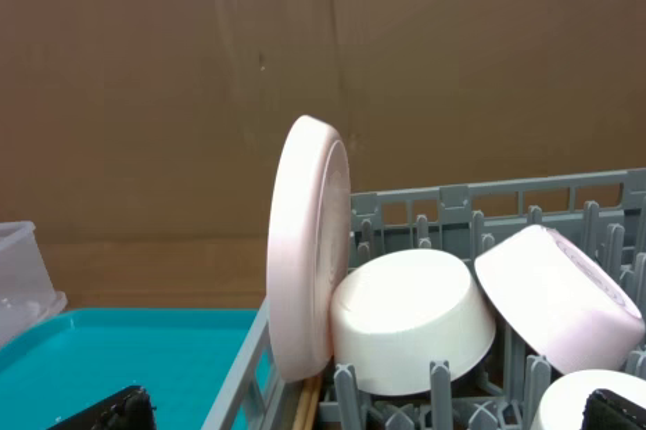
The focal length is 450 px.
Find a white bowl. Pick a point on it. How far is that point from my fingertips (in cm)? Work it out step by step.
Where the fingertips would meet: pixel (365, 412), depth: about 9.5 cm
White bowl: pixel (412, 319), depth: about 27.1 cm
Forward = object depth - fingertip depth = 27.1 - 9.5 = 17.6 cm
Right of the fingertips: about 2.8 cm
Down from the fingertips: about 0.9 cm
Total distance = sqrt(forward^2 + right^2 + down^2) = sqrt(17.6^2 + 2.8^2 + 0.9^2) = 17.8 cm
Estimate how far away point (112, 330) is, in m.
0.474
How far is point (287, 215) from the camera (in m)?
0.237
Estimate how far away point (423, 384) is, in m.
0.265
